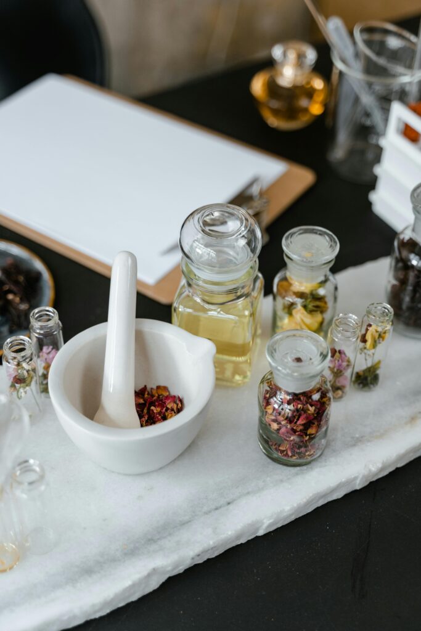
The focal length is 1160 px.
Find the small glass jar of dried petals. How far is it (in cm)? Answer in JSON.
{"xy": [294, 398], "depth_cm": 79.6}
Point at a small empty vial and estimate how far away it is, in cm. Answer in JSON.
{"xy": [34, 507], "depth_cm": 77.3}
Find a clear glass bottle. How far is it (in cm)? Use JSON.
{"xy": [221, 286], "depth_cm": 82.7}
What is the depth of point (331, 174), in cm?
111.4
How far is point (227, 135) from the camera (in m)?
1.17
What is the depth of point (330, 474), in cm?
82.7
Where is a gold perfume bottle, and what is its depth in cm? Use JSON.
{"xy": [290, 87], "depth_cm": 113.5}
